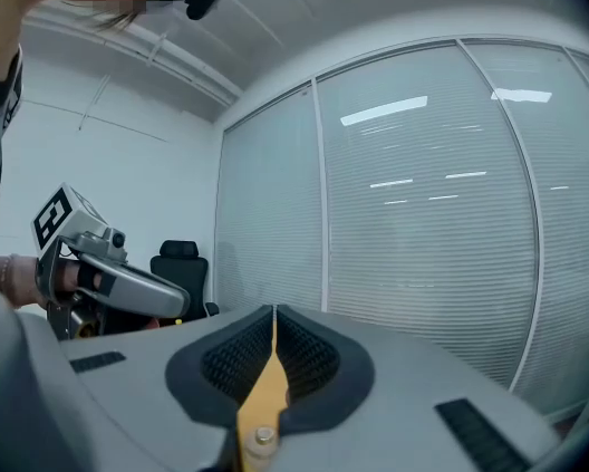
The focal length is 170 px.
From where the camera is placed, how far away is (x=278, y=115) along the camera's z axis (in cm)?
112.4

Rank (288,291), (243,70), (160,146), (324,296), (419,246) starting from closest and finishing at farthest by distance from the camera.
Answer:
(419,246) < (324,296) < (288,291) < (160,146) < (243,70)

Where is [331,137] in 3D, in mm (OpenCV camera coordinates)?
(236, -581, 907)

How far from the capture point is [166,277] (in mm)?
1219

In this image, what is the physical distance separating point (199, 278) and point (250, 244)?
630 millimetres

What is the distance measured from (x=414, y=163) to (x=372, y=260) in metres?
0.511

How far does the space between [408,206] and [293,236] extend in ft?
2.096

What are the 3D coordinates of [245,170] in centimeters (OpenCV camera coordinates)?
(-39.6, -54.4, 128.3)

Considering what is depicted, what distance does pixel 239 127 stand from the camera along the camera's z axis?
1.375 m

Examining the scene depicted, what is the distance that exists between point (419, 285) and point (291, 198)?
0.836 meters

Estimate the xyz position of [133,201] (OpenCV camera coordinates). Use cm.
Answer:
(-136.4, -27.0, 103.5)

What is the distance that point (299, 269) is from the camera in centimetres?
100.5

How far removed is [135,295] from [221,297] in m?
1.493

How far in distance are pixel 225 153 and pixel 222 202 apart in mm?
514

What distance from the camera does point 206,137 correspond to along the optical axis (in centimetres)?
159.1

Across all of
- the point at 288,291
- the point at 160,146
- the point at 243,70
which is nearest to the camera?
the point at 288,291

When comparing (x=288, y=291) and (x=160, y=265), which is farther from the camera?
(x=160, y=265)

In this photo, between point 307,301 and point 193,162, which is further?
point 193,162

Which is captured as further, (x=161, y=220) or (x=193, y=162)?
(x=193, y=162)

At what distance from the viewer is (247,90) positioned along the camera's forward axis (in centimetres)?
134.0

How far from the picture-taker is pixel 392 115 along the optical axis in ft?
2.370

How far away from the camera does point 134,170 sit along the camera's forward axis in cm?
101.6

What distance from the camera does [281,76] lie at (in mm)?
1103
